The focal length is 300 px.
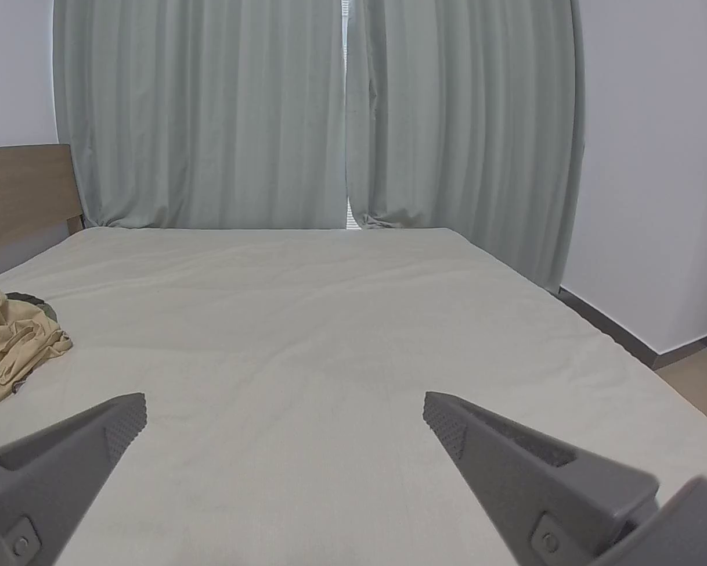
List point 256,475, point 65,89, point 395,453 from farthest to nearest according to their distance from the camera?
point 65,89 > point 395,453 > point 256,475

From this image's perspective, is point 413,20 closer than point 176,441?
No

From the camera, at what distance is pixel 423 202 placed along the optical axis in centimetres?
148.8

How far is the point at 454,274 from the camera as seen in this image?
0.991 meters

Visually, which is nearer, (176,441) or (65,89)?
(176,441)

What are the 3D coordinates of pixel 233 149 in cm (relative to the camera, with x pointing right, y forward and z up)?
(-54.3, 123.5, 62.1)

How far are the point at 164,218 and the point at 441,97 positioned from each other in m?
1.495

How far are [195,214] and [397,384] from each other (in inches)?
50.41

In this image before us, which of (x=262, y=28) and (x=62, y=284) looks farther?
(x=262, y=28)

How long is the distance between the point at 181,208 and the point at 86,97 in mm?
804

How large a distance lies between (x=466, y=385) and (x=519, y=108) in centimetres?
146.6

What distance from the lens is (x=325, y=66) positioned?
114.3 cm

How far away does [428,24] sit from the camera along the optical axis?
1093mm

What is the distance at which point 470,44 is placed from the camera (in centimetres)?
117.6

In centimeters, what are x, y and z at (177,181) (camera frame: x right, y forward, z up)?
(-85.4, 125.1, 49.5)

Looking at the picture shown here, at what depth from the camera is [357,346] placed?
604 mm

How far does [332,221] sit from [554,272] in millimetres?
1396

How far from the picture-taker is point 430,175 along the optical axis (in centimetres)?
143.0

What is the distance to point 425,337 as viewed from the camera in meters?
0.650

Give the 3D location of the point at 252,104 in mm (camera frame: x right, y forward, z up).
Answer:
(-426, 1151, 801)

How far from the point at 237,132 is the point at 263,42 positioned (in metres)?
0.440

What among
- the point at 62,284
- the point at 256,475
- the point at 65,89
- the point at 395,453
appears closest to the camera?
the point at 256,475

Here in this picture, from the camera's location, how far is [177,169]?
4.036 feet
